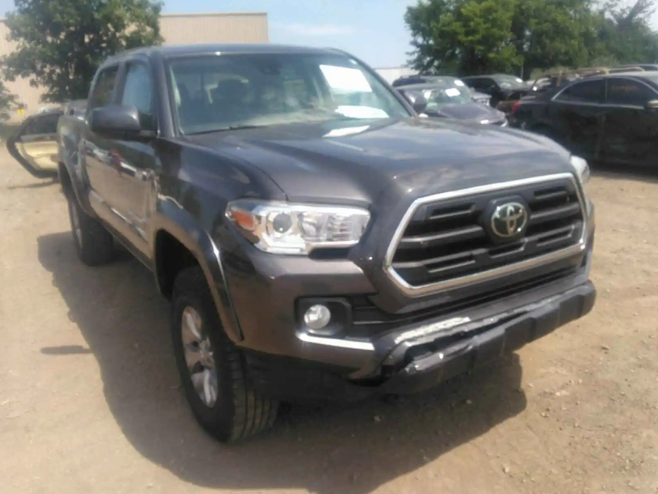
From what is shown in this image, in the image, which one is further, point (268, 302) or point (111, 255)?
point (111, 255)

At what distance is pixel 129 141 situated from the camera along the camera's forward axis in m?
4.25

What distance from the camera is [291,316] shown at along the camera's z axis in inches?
108

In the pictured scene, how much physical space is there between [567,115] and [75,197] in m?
7.59

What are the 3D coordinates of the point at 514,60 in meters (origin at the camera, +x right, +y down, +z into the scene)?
(10.74, -10.80, 40.24)

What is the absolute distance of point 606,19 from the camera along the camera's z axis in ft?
165

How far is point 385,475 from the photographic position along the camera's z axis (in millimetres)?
3225

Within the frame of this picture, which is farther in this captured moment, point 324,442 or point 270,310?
point 324,442

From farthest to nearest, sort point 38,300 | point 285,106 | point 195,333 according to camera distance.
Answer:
point 38,300
point 285,106
point 195,333

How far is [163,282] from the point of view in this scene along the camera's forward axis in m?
3.87

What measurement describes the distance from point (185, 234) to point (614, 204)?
21.1 ft

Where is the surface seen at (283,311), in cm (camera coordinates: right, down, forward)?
(-18, 25, 274)

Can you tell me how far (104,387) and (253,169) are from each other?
80.1 inches

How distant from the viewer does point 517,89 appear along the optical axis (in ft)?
73.9

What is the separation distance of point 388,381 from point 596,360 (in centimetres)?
190

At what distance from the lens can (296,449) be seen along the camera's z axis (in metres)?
3.47

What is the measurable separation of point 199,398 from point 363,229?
1.40 m

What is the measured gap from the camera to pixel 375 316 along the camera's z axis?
2842 millimetres

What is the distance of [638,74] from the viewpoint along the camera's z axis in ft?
34.1

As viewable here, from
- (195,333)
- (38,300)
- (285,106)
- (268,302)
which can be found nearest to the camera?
(268,302)

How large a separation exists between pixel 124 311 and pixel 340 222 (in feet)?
10.7

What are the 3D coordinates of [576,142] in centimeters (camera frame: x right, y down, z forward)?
(385, -162, 1082)
